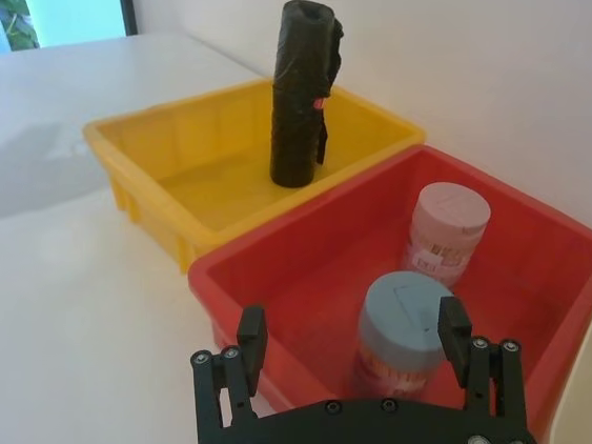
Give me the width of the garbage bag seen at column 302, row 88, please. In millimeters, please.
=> 47 millimeters
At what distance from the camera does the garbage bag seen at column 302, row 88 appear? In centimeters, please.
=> 33.8 centimeters
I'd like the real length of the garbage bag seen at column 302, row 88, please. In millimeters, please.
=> 161 millimeters
